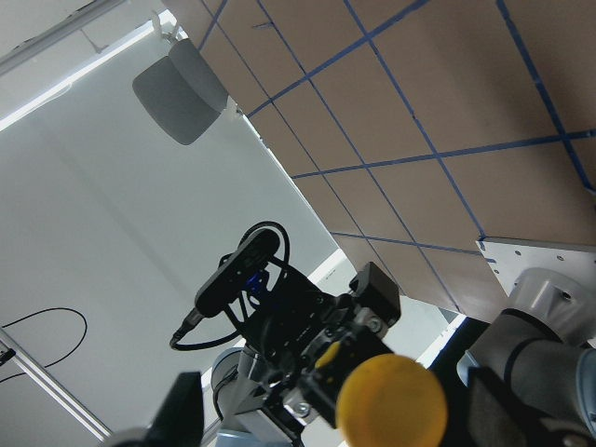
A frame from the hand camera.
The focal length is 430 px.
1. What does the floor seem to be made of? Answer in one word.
Tile
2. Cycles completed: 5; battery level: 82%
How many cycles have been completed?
5 cycles have been completed.
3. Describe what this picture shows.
A tilted view shows black robotic hardware with a blurry orange-yellow round part in front, next to a pale surface and a brown tiled floor with dark grout lines.
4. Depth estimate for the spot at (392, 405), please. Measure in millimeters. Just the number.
185
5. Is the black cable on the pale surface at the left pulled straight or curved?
The black cable is curved, bending round in a loose loop.
